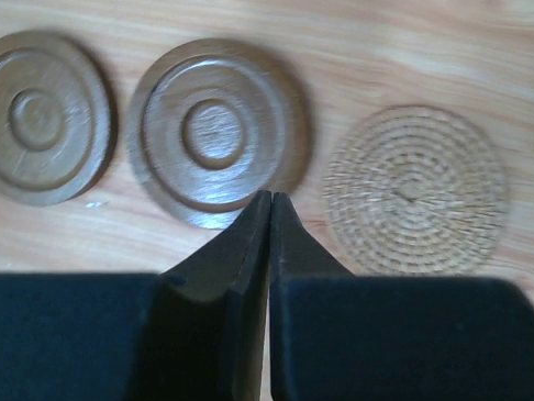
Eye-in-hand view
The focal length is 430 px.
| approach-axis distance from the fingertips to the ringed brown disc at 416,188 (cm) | 5.0 |
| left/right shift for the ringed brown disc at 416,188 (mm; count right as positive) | 74 |
